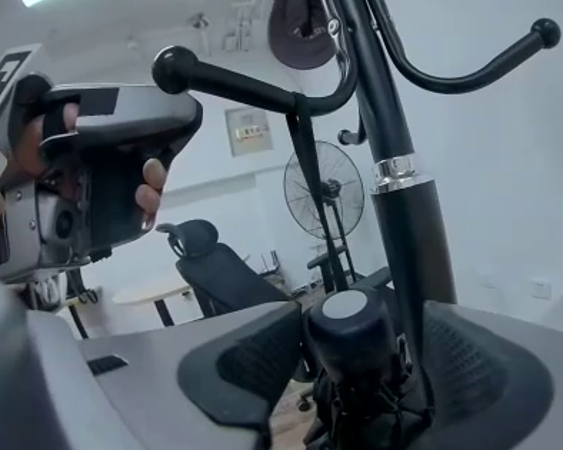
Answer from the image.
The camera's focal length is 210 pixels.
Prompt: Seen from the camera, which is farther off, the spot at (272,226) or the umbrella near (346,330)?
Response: The spot at (272,226)

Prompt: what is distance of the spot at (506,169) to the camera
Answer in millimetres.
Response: 517 mm

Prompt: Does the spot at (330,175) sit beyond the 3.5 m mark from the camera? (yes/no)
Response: No

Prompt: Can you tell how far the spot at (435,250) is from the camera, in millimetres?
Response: 112 mm

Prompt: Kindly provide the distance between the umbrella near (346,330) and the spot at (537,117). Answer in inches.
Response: 36.8 in

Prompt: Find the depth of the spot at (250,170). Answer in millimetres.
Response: 2418 mm

